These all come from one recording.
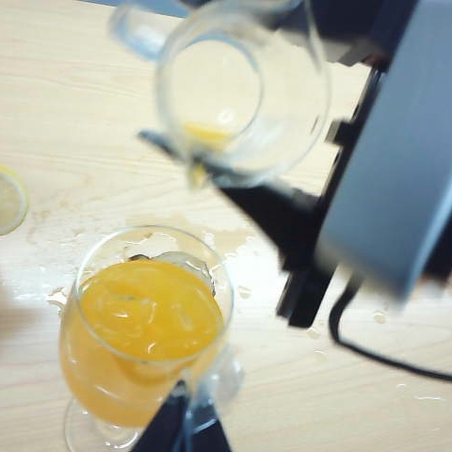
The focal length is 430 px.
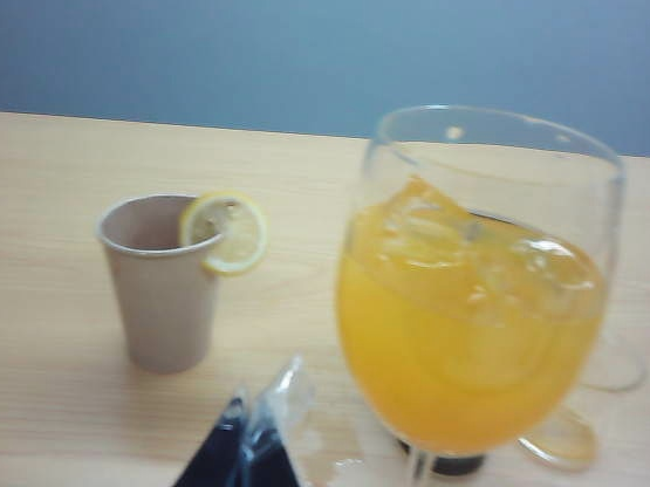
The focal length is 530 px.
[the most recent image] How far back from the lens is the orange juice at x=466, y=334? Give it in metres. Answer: 0.14
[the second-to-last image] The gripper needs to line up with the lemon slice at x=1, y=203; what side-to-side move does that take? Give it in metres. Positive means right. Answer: -0.15
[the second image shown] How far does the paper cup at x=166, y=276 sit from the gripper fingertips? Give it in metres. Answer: 0.20
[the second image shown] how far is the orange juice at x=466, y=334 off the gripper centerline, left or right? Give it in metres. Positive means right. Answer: 0.05
